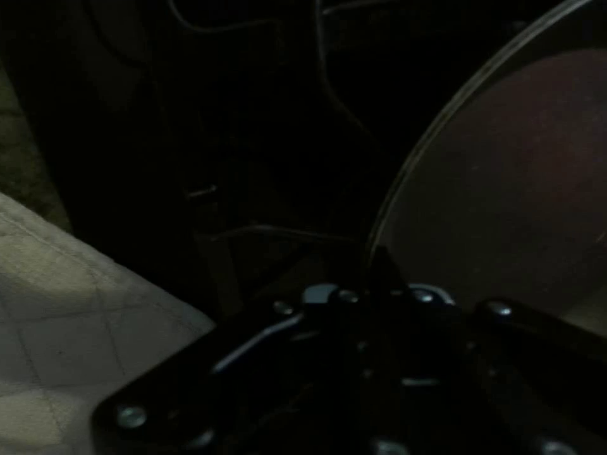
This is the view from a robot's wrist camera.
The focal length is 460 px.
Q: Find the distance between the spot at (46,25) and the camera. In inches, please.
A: 7.2 in
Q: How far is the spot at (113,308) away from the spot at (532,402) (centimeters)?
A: 21.2 cm
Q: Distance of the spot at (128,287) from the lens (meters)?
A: 0.237 m
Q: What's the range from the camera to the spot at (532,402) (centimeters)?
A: 8.2 cm
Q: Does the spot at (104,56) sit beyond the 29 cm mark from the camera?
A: no
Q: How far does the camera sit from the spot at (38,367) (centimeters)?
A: 25.0 cm
